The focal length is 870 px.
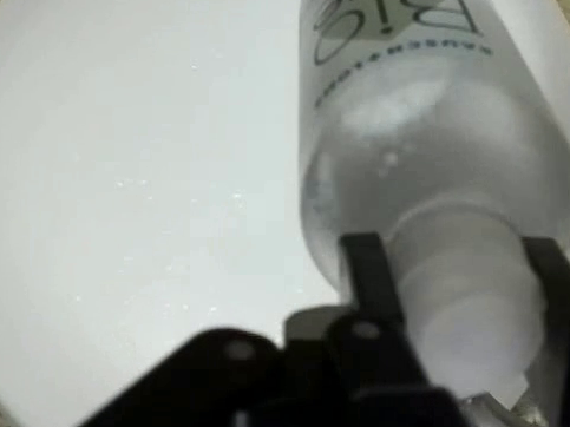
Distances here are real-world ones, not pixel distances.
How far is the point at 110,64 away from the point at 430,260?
289mm

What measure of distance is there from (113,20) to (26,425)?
0.851 feet

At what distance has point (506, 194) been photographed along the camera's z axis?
0.515ft

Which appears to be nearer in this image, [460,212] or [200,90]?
[460,212]

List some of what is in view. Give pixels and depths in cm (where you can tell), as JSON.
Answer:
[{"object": "clear bottle", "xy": [410, 60]}, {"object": "sink", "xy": [139, 118], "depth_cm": 41.4}]

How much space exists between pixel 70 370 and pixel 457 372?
1.282ft

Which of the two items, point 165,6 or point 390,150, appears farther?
point 165,6

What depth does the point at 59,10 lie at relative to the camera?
389 millimetres

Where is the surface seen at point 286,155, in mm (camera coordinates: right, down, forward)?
(1, -28, 419)

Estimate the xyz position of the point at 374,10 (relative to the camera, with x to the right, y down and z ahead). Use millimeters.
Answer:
(20, -47, 196)

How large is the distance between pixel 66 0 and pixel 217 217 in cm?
12.7

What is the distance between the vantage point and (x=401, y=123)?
0.165 m

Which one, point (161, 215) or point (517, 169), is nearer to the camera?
point (517, 169)

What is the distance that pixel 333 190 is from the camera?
17.3 centimetres

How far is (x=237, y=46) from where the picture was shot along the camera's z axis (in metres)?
0.392

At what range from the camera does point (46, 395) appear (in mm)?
506

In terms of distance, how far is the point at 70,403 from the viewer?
50.9 cm

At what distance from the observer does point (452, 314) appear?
0.138 meters
